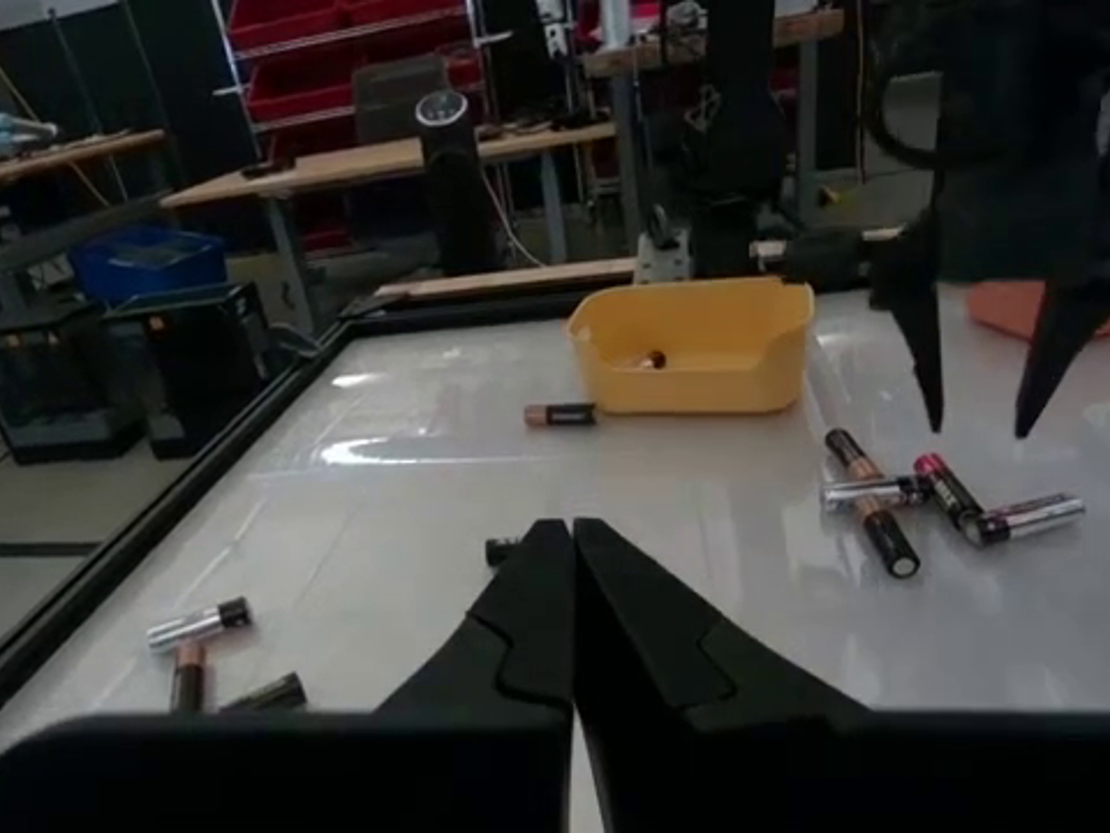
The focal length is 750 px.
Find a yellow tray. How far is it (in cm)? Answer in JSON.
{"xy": [724, 325], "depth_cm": 54.0}
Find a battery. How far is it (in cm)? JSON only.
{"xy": [1027, 519], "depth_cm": 33.5}
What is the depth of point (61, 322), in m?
2.571
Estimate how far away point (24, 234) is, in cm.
354.1
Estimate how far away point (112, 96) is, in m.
3.952
